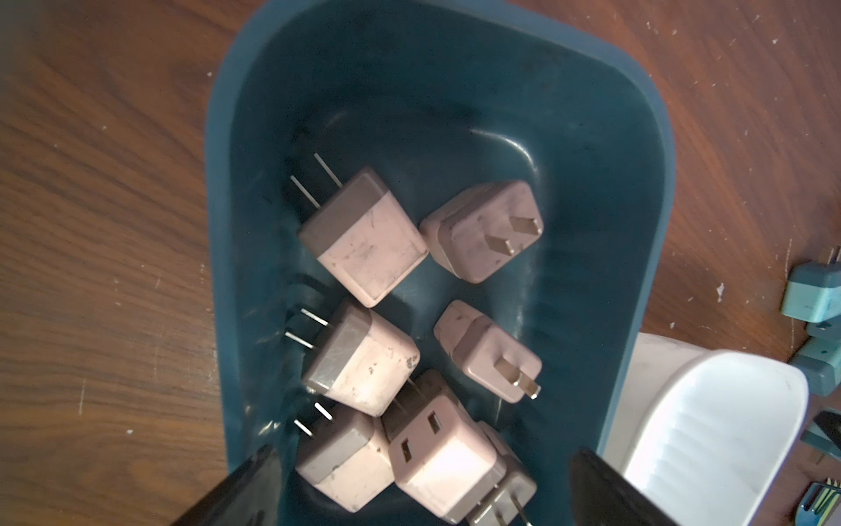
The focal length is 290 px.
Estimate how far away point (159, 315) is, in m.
0.13
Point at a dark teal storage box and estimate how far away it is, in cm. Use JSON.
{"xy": [454, 94], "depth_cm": 12.7}
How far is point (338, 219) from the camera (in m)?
0.12
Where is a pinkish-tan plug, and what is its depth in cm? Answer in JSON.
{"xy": [480, 347], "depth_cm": 13.3}
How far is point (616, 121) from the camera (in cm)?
11.6
